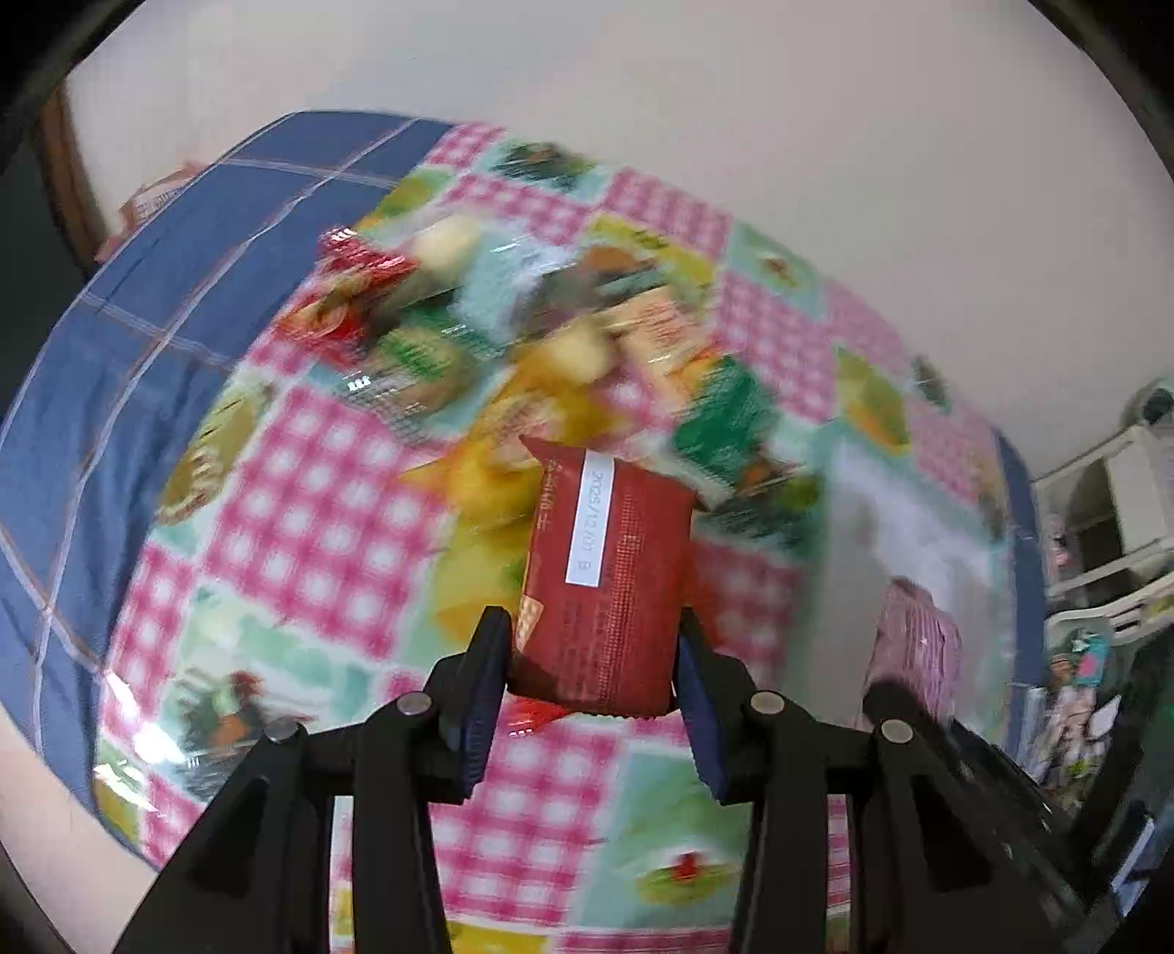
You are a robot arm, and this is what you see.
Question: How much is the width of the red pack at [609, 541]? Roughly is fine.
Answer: Side to side, the width of the red pack at [609, 541] is about 4 centimeters.

